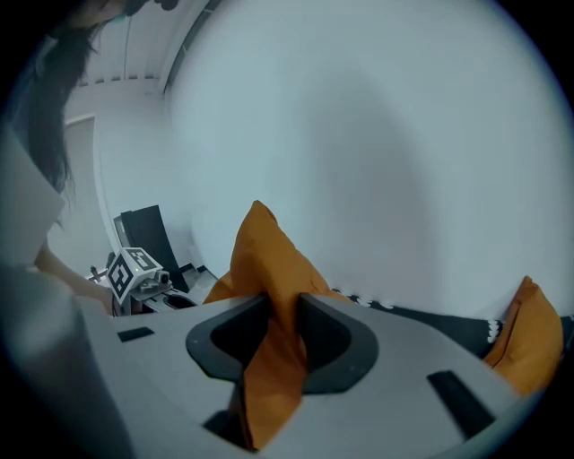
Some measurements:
### Find the distance between pixel (x=305, y=213) and the camera. Tell me briefly.
From where the picture was taken, pixel (x=305, y=213) is about 424 mm away.

### Which sits further from the lens, pixel (x=407, y=178) or pixel (x=363, y=264)? Tell me briefly.
Between pixel (x=363, y=264) and pixel (x=407, y=178), the more distant from the lens is pixel (x=363, y=264).

### distance camera pixel (x=224, y=125)
Tell me briefly.
Pixel (x=224, y=125) lies at roughly 531 mm from the camera.

